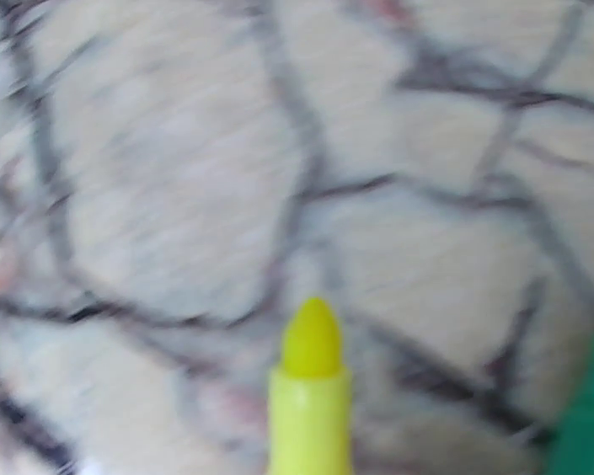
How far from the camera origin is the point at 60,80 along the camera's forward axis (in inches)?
6.87

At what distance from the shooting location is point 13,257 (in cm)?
16.2

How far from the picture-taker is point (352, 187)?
0.146 metres

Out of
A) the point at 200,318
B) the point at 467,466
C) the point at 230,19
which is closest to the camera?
the point at 467,466

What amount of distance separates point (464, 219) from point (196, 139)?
77 mm

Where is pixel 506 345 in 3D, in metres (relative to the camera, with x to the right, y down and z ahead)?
(0.051, 0.026, 0.130)

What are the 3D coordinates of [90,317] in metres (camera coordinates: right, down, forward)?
(-0.059, 0.022, 0.152)

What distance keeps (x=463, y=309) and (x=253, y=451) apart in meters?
0.063

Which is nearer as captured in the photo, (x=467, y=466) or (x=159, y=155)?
(x=467, y=466)

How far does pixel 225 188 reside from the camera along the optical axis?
6.02 inches

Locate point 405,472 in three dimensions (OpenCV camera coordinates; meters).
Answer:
(0.026, 0.057, 0.127)

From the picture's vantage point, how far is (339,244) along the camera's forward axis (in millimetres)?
144

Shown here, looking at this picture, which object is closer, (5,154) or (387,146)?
(387,146)

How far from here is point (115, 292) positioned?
0.499 ft

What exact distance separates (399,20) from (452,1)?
1.8 cm

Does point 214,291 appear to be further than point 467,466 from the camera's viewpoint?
Yes

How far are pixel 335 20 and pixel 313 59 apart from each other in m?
0.015

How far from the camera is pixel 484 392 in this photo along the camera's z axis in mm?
128

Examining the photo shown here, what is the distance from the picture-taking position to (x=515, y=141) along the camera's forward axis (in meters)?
0.141

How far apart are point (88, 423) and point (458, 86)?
5.47 inches

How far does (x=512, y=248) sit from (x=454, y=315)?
0.074 feet

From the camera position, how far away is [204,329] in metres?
0.145

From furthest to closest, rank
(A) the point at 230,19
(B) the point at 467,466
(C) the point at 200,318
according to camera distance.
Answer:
1. (A) the point at 230,19
2. (C) the point at 200,318
3. (B) the point at 467,466
